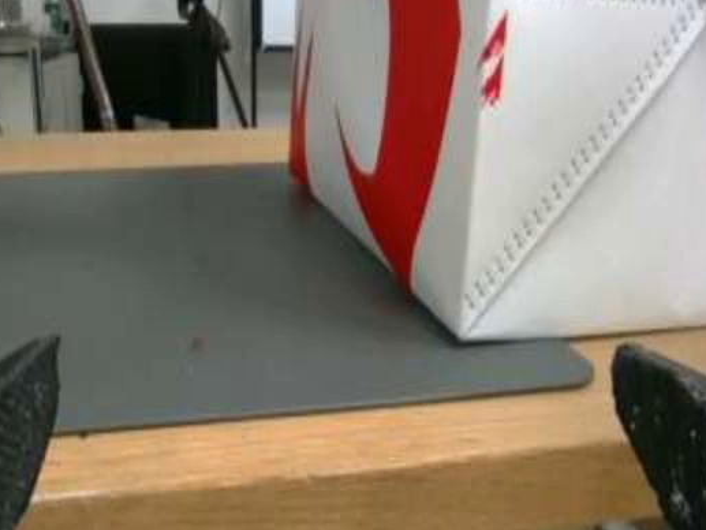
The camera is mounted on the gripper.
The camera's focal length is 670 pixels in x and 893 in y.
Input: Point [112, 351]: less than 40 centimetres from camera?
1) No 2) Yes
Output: 2)
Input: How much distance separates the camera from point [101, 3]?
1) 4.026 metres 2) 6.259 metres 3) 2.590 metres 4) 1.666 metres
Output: 3)
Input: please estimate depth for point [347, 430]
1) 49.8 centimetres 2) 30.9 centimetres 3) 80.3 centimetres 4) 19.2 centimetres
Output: 4)
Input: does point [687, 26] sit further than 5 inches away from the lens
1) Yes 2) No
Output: 1)
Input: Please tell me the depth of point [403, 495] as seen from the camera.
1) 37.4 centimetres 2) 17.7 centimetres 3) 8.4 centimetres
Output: 2)
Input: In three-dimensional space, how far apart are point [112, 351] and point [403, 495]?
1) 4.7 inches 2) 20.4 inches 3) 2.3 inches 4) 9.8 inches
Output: 1)
